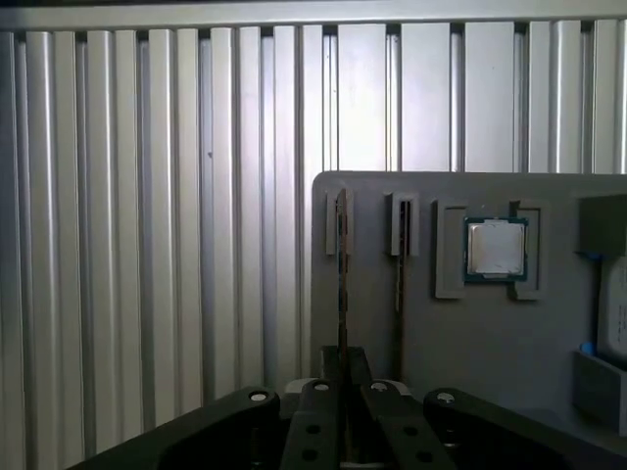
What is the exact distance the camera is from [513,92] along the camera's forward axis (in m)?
0.235

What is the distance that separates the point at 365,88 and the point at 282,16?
0.227 ft

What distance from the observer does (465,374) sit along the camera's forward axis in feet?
0.770

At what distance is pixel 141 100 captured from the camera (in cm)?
24.5

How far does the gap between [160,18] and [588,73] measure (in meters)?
0.268

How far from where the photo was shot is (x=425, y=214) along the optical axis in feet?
0.756

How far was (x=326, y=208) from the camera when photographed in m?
0.232

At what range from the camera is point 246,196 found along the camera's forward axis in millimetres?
243

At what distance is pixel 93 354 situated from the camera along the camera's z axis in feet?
0.817

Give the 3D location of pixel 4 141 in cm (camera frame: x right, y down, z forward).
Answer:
(-20.0, -6.3, 24.7)

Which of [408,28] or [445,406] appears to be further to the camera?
[408,28]

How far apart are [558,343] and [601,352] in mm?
21

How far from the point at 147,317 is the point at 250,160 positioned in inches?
4.74

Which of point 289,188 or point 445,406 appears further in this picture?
point 289,188

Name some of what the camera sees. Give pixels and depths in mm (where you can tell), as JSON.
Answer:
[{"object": "square silver chip", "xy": [495, 248], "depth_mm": 220}, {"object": "ram", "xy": [342, 265]}, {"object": "grey fixture", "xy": [470, 343], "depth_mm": 234}]

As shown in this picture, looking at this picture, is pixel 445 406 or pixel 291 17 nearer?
pixel 445 406

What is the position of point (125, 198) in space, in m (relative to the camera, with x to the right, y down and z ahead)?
(-0.120, -0.026, 0.245)

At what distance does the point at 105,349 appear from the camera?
0.815ft
